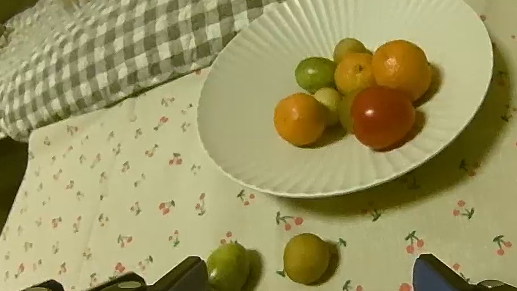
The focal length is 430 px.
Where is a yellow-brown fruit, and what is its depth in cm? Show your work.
Location: (305, 258)
Endpoints: (294, 281), (317, 235)
Apparent size = sqrt((317 - 294)^2 + (281 - 235)^2) = 51 px
True size ≈ 2.9 cm
Depth = focal length * true size / apparent size = 430 * 2.9 / 51 = 24.5 cm
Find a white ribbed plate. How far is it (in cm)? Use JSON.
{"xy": [265, 165], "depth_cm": 27.2}
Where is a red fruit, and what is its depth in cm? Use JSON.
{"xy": [382, 117], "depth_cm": 24.1}
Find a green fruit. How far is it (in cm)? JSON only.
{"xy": [228, 269], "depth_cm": 24.9}
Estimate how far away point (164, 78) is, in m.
0.428
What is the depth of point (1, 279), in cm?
36.4
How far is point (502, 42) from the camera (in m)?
0.302
